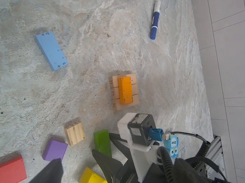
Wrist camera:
[request] left or right to line up w/ the orange block at (126, 90)? Return JSON.
[reply] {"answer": "right"}
[request] how far ahead along the gripper direction is the orange block at (126, 90)
In meters, please. Return JSON.
[reply] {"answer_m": 0.227}
